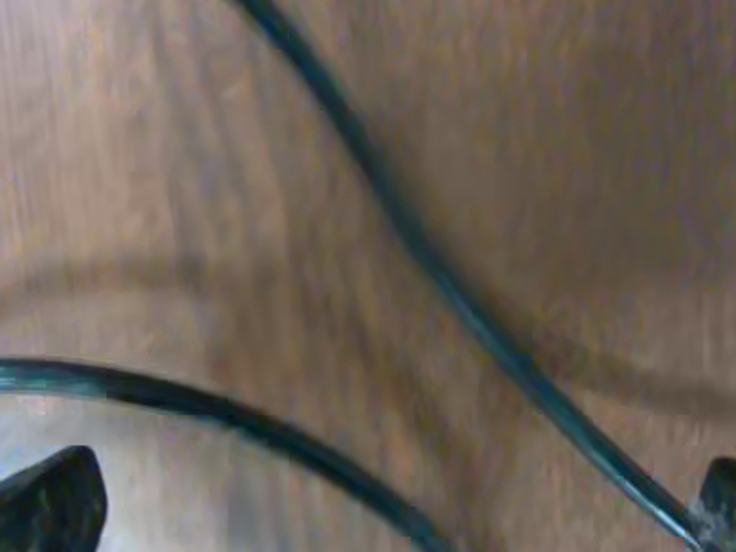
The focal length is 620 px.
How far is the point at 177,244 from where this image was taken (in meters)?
0.12

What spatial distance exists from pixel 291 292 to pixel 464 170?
0.04 metres

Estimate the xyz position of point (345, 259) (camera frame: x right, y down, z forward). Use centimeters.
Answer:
(-0.4, -0.3, 12.7)

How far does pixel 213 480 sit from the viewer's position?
12.9cm

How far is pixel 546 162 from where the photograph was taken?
12.9 centimetres

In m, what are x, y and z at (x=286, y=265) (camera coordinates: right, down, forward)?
(-0.016, -0.002, 0.127)

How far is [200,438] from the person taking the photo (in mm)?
128

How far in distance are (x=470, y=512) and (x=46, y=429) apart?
8.9 cm

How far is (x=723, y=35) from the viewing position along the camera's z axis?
13.0 centimetres

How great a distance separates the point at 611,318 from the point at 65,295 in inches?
4.46

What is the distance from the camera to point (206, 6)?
0.396 ft

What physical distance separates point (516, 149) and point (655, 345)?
0.05 metres

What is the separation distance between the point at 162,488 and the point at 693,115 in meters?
0.14

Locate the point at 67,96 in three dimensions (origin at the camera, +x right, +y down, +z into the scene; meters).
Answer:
(-0.057, -0.034, 0.120)

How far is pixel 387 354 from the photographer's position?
130mm

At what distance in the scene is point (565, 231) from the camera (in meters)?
0.13

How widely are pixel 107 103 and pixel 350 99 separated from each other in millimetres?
47

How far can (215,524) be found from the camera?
13.0 cm
